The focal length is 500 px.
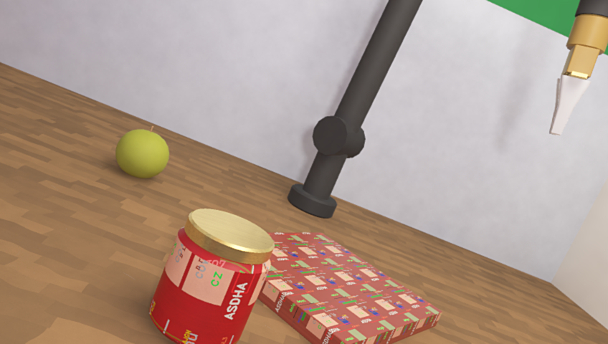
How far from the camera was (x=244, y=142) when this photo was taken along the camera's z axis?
1274 millimetres

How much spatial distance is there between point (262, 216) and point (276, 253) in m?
0.226

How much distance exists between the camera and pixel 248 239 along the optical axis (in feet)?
1.446

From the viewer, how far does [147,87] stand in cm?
124.2

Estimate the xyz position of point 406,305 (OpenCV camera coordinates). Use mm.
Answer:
(137, 179, 673)

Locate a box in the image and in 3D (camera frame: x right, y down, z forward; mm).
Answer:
(339, 294), at (43, 150, 615)

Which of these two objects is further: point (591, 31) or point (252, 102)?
point (252, 102)

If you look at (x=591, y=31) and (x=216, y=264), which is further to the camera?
(x=591, y=31)

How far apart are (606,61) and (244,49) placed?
2.945 feet

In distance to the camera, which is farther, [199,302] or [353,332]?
[353,332]

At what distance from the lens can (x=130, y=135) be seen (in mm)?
783

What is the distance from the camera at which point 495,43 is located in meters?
1.238

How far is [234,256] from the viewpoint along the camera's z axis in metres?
0.417

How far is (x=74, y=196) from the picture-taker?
25.32 inches

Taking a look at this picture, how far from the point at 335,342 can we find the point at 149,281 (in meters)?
0.200

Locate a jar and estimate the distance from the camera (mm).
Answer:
(211, 279), 415 mm

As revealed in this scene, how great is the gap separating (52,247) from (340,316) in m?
0.309

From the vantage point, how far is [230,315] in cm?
43.1

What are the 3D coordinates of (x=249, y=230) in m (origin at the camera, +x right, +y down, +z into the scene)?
(-0.050, 0.054, 0.466)
